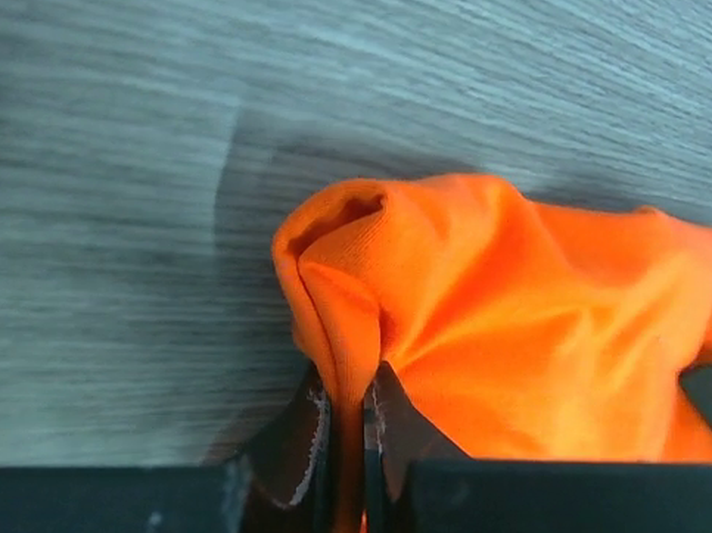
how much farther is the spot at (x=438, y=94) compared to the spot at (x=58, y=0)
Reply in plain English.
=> Depth-wise, the spot at (x=438, y=94) exceeds the spot at (x=58, y=0) by 4.0 cm.
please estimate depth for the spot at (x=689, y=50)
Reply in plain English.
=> The spot at (x=689, y=50) is at a depth of 18.0 cm.
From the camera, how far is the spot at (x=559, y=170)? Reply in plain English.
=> The distance between the lens and the spot at (x=559, y=170) is 16.9 cm.
